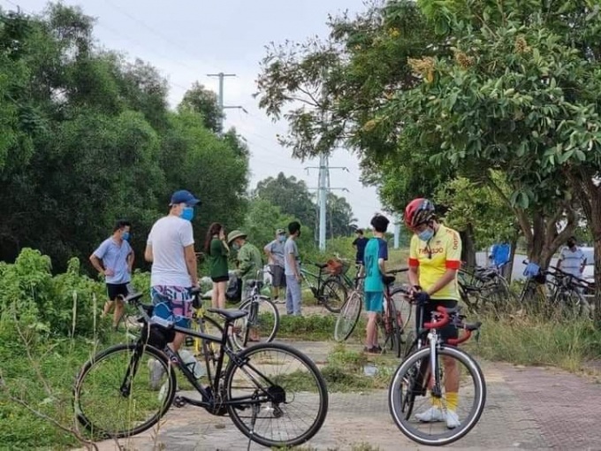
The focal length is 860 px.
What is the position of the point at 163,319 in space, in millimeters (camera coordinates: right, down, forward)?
(-1096, 755, 6871)

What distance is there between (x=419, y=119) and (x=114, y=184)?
66.8 feet

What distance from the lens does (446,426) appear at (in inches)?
250

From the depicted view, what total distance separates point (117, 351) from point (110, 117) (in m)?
27.3

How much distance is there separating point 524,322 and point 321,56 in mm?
7808

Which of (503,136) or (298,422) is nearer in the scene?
(298,422)

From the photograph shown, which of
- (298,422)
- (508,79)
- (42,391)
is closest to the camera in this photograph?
(298,422)

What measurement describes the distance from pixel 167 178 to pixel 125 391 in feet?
108

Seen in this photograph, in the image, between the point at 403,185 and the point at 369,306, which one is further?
the point at 403,185

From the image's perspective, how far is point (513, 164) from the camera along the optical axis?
10664 millimetres

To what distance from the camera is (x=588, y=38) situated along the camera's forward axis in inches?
417

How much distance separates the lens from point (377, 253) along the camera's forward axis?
425 inches

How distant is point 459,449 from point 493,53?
18.3 feet

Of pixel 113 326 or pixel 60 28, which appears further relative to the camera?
pixel 60 28

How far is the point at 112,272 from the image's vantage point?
41.0ft

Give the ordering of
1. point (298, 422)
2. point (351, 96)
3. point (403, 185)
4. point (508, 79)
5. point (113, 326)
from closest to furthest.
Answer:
point (298, 422) → point (508, 79) → point (113, 326) → point (351, 96) → point (403, 185)

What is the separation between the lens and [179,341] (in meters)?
6.77

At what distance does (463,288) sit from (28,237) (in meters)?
20.6

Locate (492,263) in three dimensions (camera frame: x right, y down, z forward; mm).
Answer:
(6416, 1254, 28578)

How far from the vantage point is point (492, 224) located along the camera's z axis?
87.8 feet

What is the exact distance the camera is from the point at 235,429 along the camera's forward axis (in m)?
6.53

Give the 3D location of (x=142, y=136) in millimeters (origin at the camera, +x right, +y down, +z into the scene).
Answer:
(-5692, -3204, 30891)

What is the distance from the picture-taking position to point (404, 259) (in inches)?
1982
